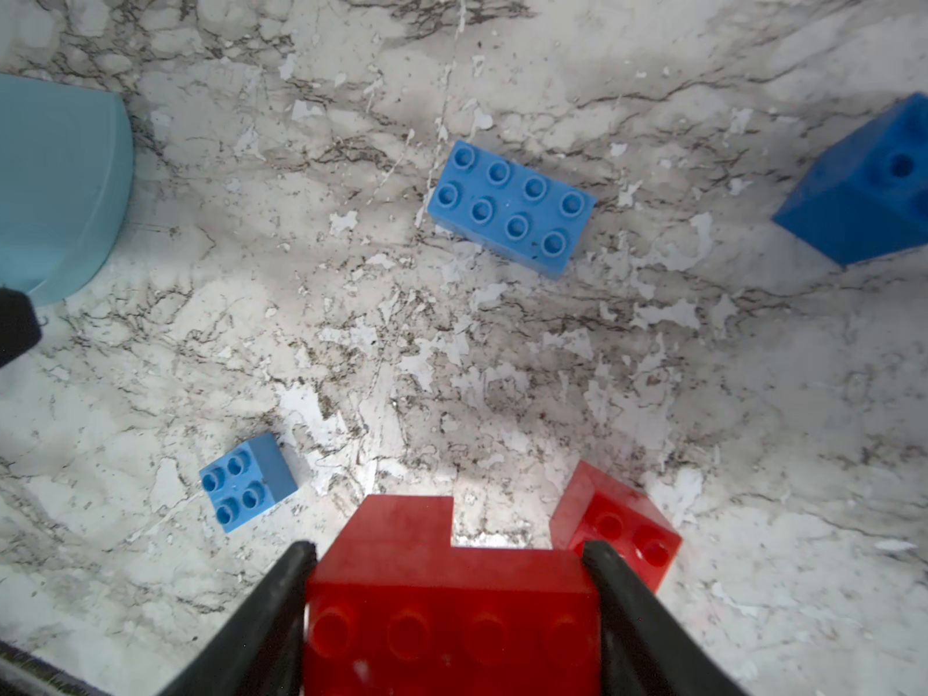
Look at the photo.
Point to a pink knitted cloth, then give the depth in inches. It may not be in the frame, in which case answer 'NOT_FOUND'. NOT_FOUND
